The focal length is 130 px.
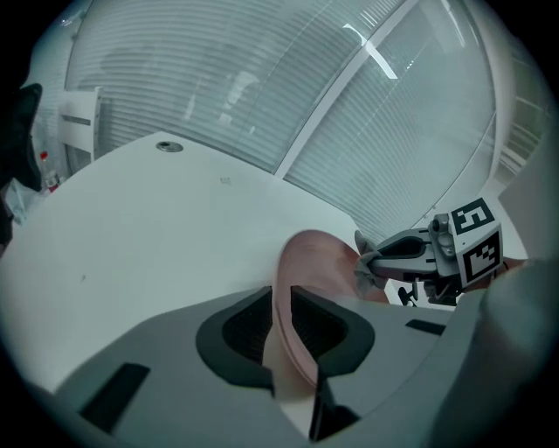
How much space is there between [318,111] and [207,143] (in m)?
0.339

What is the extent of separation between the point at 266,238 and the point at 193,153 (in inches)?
10.54

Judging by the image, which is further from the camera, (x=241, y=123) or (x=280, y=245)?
(x=241, y=123)

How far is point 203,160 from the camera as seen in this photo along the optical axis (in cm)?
25.6

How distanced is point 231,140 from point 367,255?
0.442 metres

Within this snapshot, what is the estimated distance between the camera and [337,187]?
49.6 centimetres

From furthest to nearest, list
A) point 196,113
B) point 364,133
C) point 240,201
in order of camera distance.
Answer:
1. point 364,133
2. point 196,113
3. point 240,201

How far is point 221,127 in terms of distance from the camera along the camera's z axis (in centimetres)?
31.4

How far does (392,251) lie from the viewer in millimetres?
174

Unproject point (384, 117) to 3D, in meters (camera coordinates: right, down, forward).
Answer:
(0.363, -0.369, 0.311)

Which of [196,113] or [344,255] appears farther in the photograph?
[196,113]

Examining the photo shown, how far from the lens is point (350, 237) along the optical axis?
0.396 meters

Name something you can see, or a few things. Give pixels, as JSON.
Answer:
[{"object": "plate", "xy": [318, 258]}]

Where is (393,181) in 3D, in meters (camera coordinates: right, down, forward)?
(0.530, -0.197, 0.492)

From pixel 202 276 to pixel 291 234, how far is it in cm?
16.7

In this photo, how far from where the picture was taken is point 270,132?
13.60 inches

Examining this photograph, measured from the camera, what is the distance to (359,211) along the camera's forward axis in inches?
23.51

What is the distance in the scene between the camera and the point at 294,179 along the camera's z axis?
458 mm
